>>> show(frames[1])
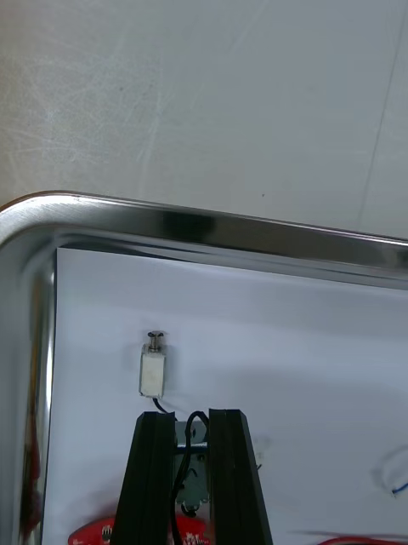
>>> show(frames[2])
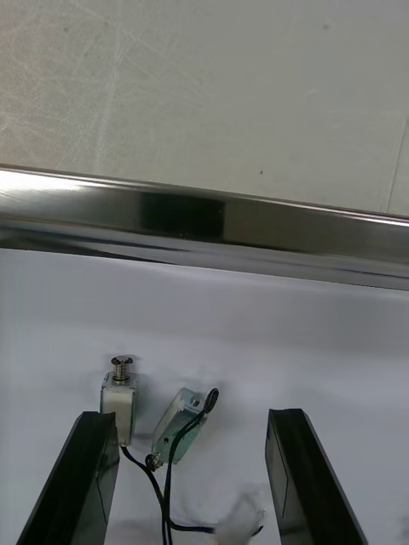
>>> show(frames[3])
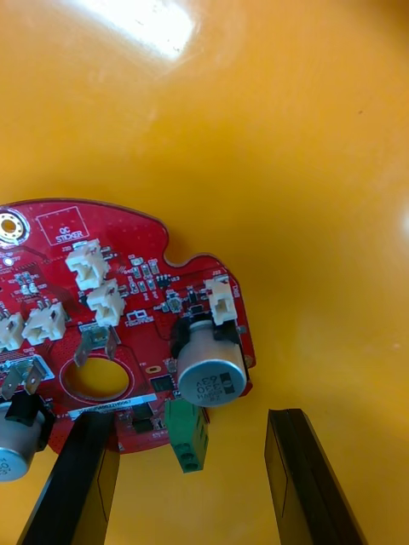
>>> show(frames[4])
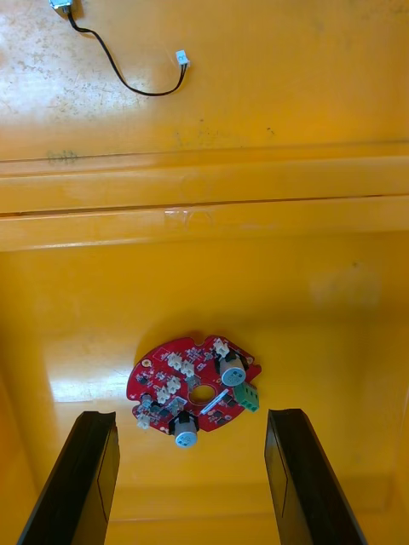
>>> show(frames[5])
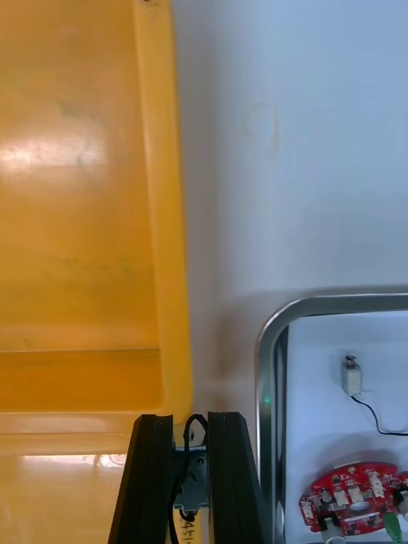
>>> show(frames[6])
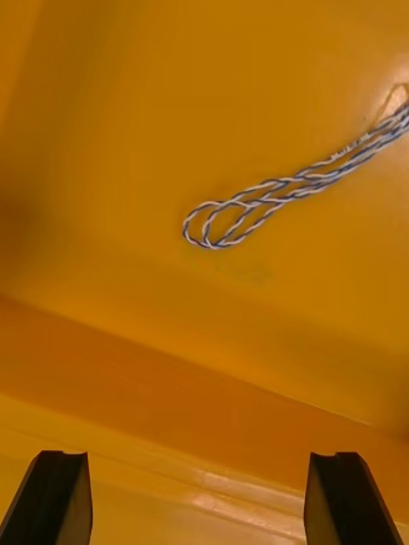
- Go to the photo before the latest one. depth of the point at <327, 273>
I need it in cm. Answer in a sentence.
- The depth at the point at <327, 273> is 23.8 centimeters.
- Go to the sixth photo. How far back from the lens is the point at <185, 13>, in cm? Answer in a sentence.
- The point at <185, 13> lies at roughly 20.7 centimeters from the camera.
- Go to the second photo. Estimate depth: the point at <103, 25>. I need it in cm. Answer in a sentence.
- The point at <103, 25> appears at a camera distance of 9.8 centimeters.
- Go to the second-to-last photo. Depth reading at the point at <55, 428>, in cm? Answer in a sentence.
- From the lens, the point at <55, 428> is about 19.4 centimeters away.
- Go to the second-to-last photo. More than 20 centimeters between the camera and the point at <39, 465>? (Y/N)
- Y.
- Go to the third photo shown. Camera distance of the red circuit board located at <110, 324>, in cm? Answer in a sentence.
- Along the camera's viewing axis, the red circuit board located at <110, 324> is 7.7 centimeters out.
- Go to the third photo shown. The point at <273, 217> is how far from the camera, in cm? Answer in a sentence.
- From the look of it, the point at <273, 217> is 8.8 centimeters from the camera.
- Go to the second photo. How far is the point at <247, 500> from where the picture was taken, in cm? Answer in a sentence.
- Along the camera's viewing axis, the point at <247, 500> is 12.7 centimeters out.
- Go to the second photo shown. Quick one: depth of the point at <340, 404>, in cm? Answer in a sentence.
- The point at <340, 404> is at a depth of 12.2 centimeters.
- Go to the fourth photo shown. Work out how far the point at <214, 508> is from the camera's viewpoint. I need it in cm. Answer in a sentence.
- In camera coordinates, the point at <214, 508> has a depth of 29.1 centimeters.
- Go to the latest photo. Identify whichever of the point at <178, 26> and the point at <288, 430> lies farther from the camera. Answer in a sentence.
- Ranking the point at <178, 26> and the point at <288, 430> by depth, the farther comes out as the point at <288, 430>.
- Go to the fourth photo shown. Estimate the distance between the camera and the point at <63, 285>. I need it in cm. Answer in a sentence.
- From where the picture was taken, the point at <63, 285> is about 21.8 centimeters away.
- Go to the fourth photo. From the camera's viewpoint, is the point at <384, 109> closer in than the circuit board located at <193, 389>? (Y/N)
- Y.
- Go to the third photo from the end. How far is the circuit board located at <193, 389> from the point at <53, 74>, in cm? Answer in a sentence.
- From the circuit board located at <193, 389> to the point at <53, 74> it is 21.4 centimeters.
